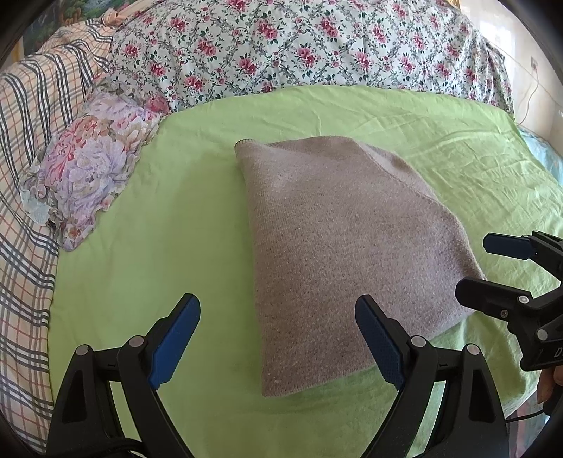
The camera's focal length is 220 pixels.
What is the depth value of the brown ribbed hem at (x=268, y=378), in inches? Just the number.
Not found.
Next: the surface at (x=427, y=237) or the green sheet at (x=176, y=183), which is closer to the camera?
surface at (x=427, y=237)
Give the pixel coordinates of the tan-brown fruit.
Not found.
